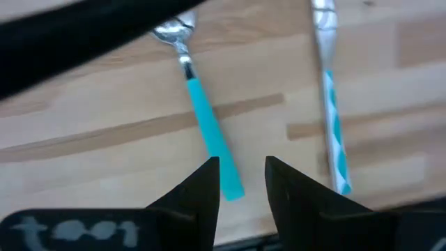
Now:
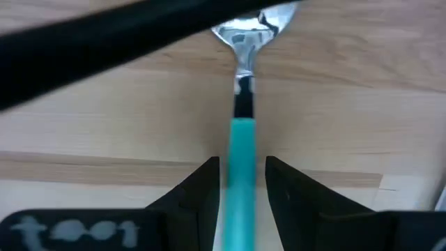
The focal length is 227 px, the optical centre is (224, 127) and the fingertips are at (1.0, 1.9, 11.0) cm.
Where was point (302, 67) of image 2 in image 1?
[209, 41]
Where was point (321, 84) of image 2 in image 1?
[223, 48]
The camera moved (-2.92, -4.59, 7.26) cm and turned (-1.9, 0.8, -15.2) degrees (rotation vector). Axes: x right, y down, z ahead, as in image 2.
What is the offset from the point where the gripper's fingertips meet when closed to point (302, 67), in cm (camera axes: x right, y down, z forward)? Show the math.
Match in image 1: (209, 41)
Lens distortion: small
Without the rotation = (209, 41) rotated by (1.9, -0.8, 15.2) degrees = (230, 31)
Parallax in x = 230 - 302 = -72 px
Pixels from centre = 230 - 224 = 6 px
Depth = (focal length × move right - pixels from centre × move ahead) / parallax = (227 × (-2.92) - 6 × 7.26) / (-72) = (-662.84 - 43.56) / (-72) = -706.4 / (-72) = 9.8 cm
Right of the camera = (x - centre x) × depth / focal length = (302 - 224) × 9.8 / 227 = 3.4 cm
Down from the camera = (y - centre y) × depth / focal length = (67 - 127) × 9.8 / 227 = -2.6 cm
Offset = (right, down, depth) - fingertips = (3.4, -2.6, 9.8) - (1.0, 1.9, 11.0) = (2.4, -4.5, -1.2) cm
If I closed now, would that point be between the fingertips? no
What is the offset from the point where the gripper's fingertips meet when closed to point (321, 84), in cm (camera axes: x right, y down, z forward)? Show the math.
Match in image 1: (223, 48)
Lens distortion: small
Without the rotation = (223, 48) rotated by (1.9, -0.8, 15.2) degrees = (242, 42)
Parallax in x = 242 - 321 = -79 px
Pixels from centre = 242 - 224 = 18 px
Depth = (focal length × move right - pixels from centre × move ahead) / parallax = (227 × (-2.92) - 18 × 7.26) / (-79) = (-662.84 - 130.68) / (-79) = -793.52 / (-79) = 10.0 cm
Right of the camera = (x - centre x) × depth / focal length = (321 - 224) × 10.0 / 227 = 4.3 cm
Down from the camera = (y - centre y) × depth / focal length = (84 - 127) × 10.0 / 227 = -1.9 cm
Offset = (right, down, depth) - fingertips = (4.3, -1.9, 10.0) - (1.0, 1.9, 11.0) = (3.3, -3.8, -1.0) cm
If I closed now, would that point be between the fingertips? no
